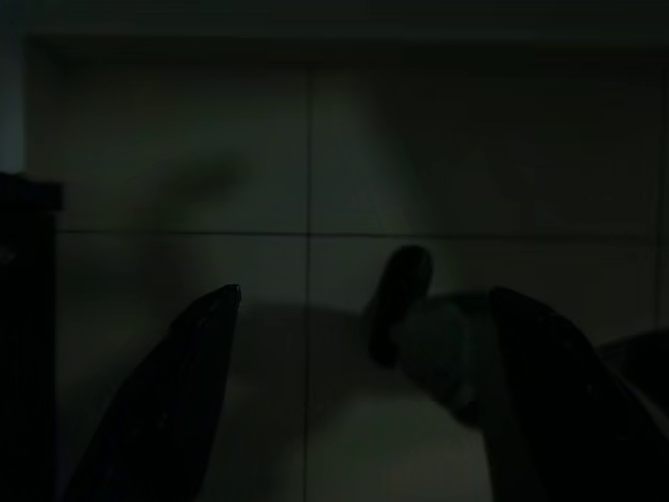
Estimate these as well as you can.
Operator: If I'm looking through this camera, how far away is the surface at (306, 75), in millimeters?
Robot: The depth is 616 millimeters.
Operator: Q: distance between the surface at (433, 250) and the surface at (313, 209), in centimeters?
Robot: About 18.8 centimeters.
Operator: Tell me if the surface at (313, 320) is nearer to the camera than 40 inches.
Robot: Yes
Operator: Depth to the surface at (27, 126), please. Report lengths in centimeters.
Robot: Looks like 61.0 centimeters.
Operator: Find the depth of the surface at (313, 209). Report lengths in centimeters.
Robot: Estimated at 61.4 centimeters.
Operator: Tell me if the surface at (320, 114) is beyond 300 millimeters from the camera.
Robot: Yes
